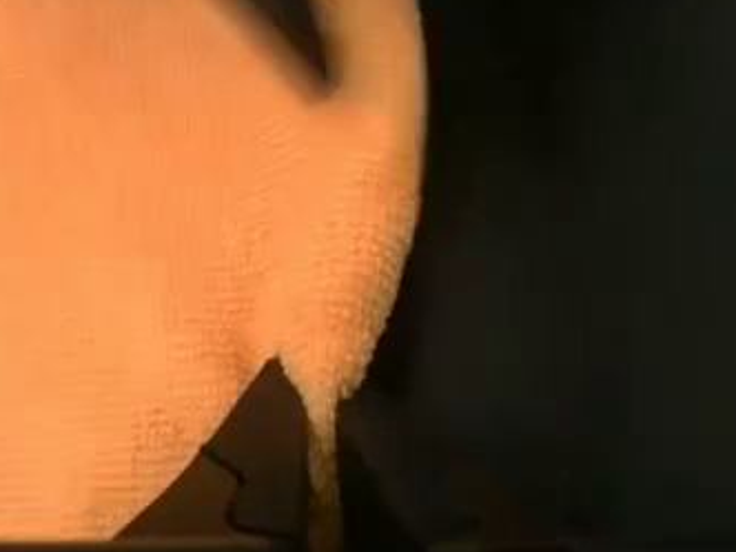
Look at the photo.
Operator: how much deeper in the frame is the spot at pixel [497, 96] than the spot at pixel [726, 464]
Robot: 2.2 centimeters
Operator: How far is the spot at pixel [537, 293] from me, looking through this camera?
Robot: 12.6 centimeters
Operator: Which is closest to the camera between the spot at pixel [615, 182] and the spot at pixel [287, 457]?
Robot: the spot at pixel [287, 457]
